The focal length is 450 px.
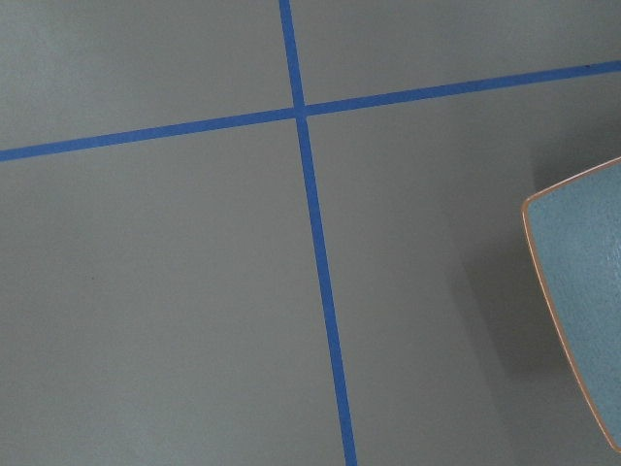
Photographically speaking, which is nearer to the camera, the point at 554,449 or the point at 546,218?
the point at 546,218

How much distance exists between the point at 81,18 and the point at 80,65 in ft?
0.14

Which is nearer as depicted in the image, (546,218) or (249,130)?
(546,218)

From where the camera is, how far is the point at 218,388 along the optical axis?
16.01 inches

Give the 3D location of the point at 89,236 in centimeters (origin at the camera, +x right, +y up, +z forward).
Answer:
(-20.2, -0.1, 41.1)

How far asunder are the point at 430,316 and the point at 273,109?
0.779 feet

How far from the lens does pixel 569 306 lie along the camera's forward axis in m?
0.35

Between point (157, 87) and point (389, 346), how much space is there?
0.32 meters

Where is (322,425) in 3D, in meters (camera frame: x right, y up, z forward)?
(0.011, -0.172, 0.405)

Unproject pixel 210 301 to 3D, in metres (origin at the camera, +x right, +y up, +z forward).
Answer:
(-0.091, -0.060, 0.409)

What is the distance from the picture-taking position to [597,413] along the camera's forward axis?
1.124 ft

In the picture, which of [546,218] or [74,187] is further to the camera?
[74,187]

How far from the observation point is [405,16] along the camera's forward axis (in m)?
0.42

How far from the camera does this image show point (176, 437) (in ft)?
1.33

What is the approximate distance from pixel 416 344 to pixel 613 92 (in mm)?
294

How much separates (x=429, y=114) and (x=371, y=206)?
100 millimetres

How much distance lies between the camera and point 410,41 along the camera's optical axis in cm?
41.5

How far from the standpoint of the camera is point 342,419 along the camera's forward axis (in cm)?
40.5

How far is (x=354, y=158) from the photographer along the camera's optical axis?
41.2cm

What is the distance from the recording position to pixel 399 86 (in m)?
0.41

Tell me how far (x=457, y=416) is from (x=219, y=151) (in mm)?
322
